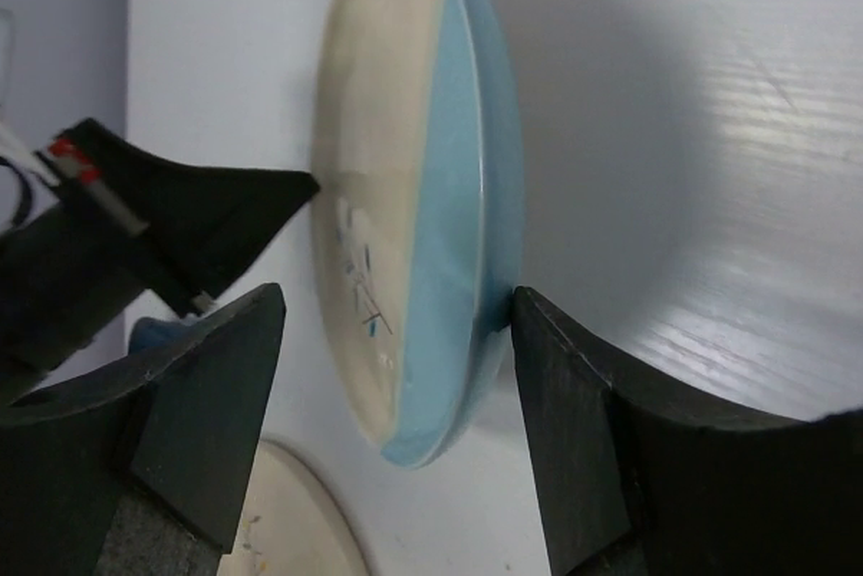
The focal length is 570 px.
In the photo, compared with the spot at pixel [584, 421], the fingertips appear higher.
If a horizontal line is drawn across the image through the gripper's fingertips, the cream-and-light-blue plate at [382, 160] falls above it.
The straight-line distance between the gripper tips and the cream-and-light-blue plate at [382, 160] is 112 millimeters.
